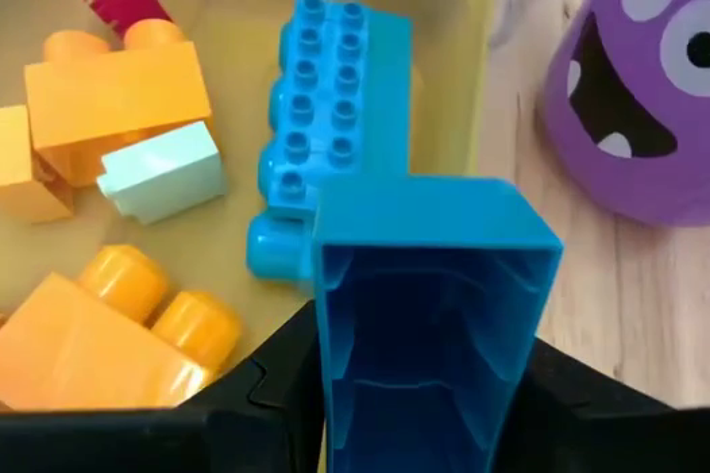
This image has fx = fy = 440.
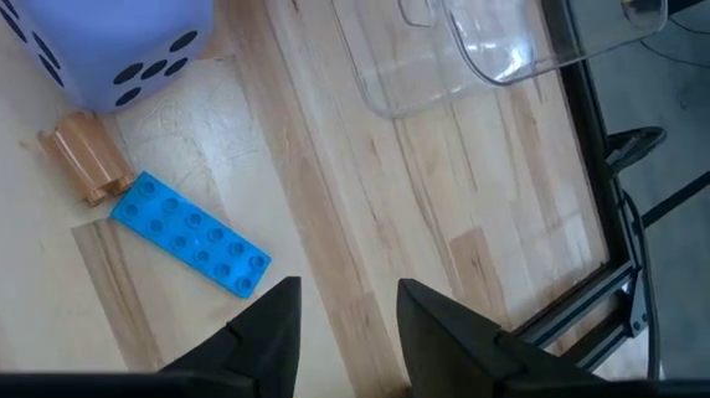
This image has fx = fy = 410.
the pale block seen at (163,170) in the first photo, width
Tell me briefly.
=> About 4.2 centimeters across.
